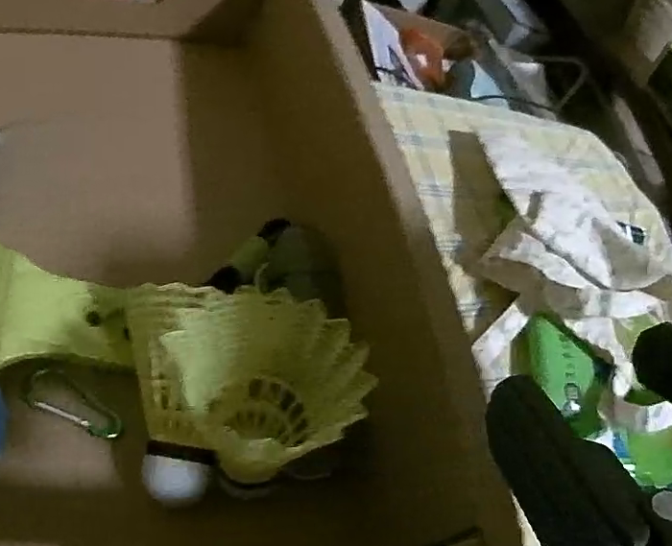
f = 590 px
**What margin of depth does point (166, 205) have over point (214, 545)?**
8.6 cm

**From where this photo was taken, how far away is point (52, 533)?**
18.9 cm

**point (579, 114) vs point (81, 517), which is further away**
Point (579, 114)

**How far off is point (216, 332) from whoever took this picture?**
19.4 cm

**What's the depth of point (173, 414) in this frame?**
20.1 cm

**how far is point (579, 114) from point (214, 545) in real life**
83.4 cm

